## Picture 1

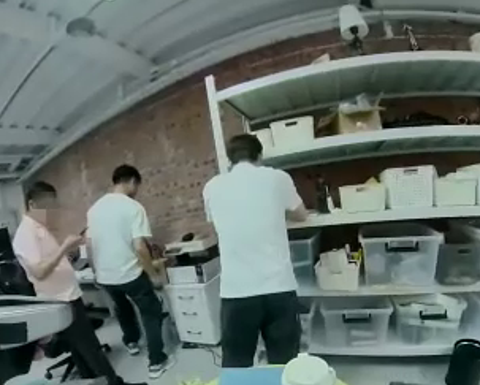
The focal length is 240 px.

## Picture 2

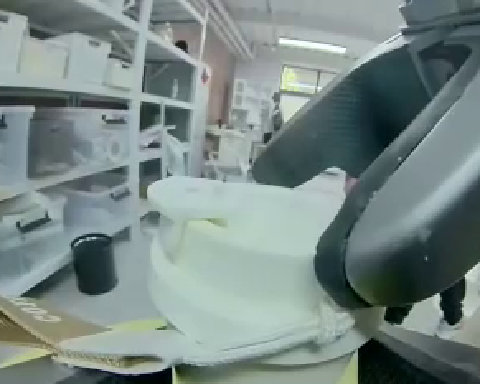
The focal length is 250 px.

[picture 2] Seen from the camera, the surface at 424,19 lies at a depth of 9 cm.
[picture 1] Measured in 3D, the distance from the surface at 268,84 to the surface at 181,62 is 127 cm.
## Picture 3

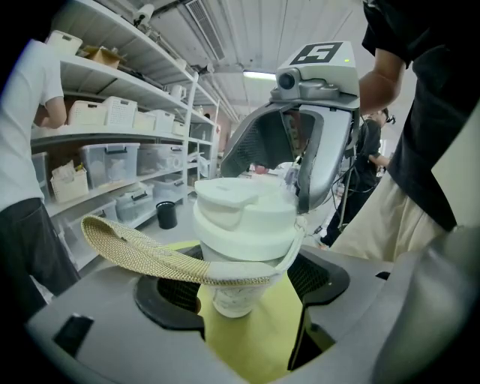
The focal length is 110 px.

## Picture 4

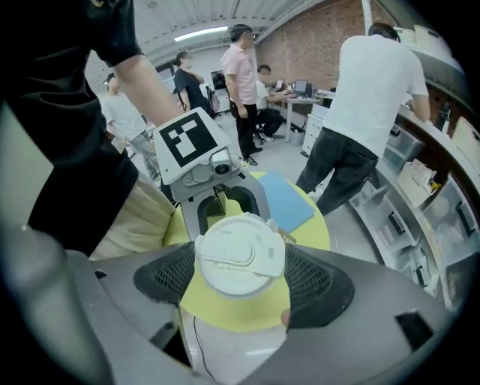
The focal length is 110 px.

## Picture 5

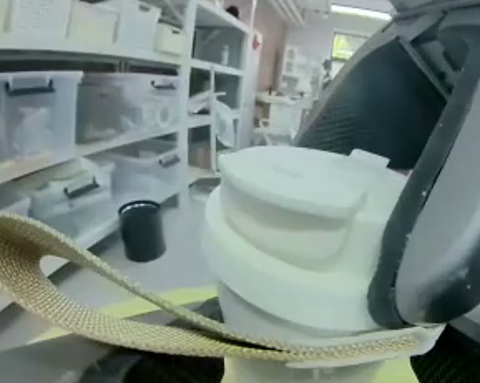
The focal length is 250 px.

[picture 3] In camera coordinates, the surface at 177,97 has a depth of 107 cm.
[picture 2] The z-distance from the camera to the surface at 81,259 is 109 cm.
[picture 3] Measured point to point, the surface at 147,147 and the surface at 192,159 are 103 cm apart.
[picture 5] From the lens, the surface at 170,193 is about 173 cm away.
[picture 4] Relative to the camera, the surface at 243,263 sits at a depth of 9 cm.
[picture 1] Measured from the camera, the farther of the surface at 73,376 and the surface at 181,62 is the surface at 181,62.
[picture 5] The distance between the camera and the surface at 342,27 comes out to 400 cm.
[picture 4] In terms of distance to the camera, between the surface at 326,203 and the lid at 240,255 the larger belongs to the surface at 326,203.
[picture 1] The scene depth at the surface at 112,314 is 268 cm.
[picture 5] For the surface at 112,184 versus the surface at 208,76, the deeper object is the surface at 208,76.
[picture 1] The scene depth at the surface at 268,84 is 143 cm.
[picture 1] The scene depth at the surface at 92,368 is 119 cm.
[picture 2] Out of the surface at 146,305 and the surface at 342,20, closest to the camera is the surface at 146,305.
